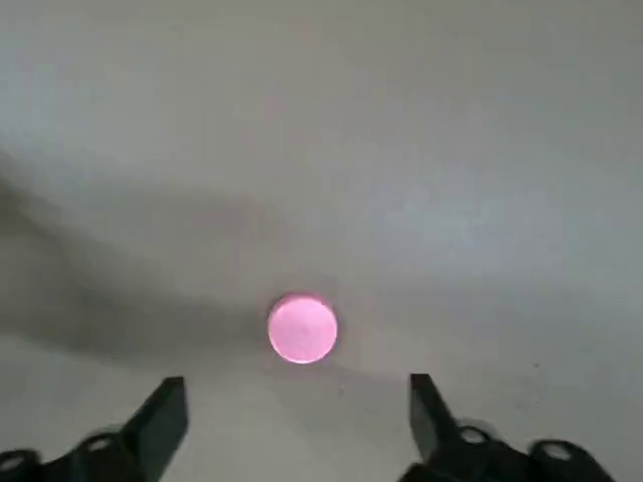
- depth of the cap at (302, 325): 9.0 in
- depth of the point at (116, 41): 8.3 in
- depth of the point at (373, 246): 9.2 in
- depth of the point at (473, 281): 9.5 in
- depth of the point at (499, 117): 9.3 in
- depth of the point at (265, 23): 8.6 in
